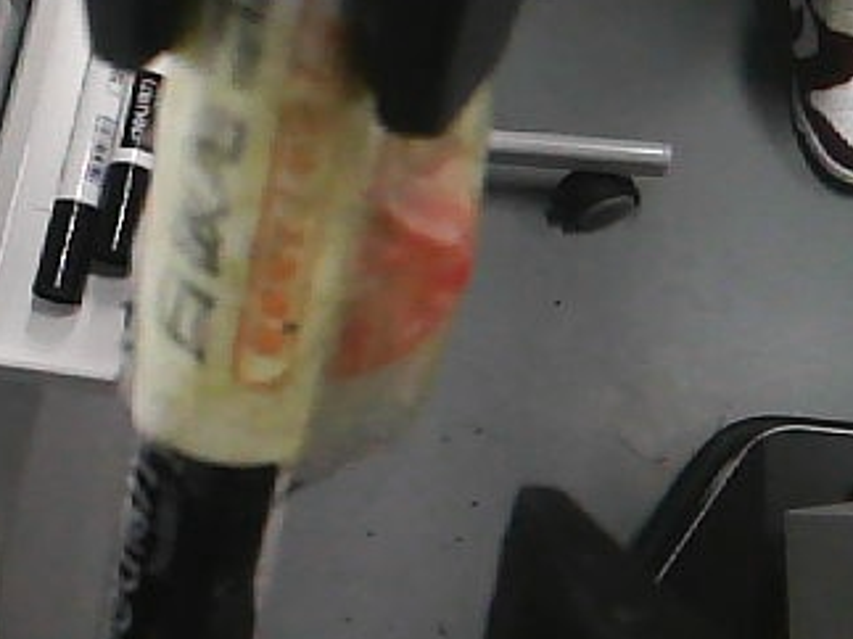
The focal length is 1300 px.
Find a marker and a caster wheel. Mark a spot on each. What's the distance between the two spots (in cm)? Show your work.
Marker: at (191, 605), depth ~ 11.1 cm
Caster wheel: at (590, 191), depth ~ 109.4 cm
Gap in the image plane ~ 30.0 cm
Depth gap = 109.4 - 11.1 = 98.3 cm
Total distance = sqrt(gap in the image plane**2 + depth gap**2) = sqrt(30.0**2 + 98.3**2) = 102.8 cm
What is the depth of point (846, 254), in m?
1.083
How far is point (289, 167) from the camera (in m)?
0.095
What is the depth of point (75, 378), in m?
0.388
